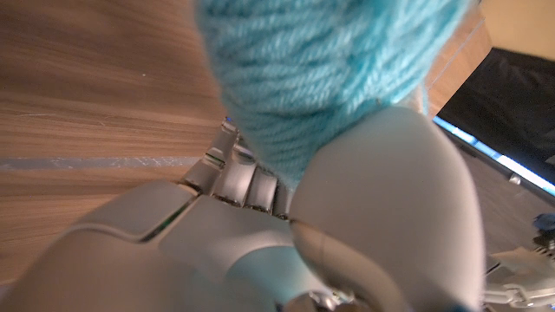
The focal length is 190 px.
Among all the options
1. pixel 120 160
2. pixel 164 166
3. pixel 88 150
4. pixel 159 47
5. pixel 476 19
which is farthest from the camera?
pixel 476 19

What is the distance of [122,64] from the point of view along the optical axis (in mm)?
230

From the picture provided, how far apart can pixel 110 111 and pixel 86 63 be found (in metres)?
0.06

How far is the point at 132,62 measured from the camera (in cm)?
23.3

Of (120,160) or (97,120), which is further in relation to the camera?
(120,160)

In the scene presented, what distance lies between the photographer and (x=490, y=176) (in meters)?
1.69

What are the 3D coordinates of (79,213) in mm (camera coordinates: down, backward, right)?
(78, -317, -332)

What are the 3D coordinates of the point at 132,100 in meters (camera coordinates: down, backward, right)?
(-0.077, -0.257, -0.198)

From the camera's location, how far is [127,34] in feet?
0.71

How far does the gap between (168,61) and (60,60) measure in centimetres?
10.1

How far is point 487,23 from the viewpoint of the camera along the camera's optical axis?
1.815ft

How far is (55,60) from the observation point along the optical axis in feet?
0.66

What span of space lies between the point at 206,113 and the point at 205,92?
0.109 ft

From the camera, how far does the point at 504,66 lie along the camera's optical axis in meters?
0.74

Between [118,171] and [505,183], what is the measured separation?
2521mm

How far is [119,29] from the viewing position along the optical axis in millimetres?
211

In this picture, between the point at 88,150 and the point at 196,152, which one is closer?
the point at 88,150

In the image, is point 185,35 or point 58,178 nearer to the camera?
point 185,35

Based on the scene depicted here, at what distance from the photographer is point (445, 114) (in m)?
1.58

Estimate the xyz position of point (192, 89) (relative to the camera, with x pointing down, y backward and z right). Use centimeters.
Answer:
(-9.9, -28.4, -13.1)

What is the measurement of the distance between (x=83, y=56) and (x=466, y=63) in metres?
0.95

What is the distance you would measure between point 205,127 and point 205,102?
1.69 inches

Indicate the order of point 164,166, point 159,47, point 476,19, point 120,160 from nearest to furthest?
point 159,47
point 120,160
point 164,166
point 476,19
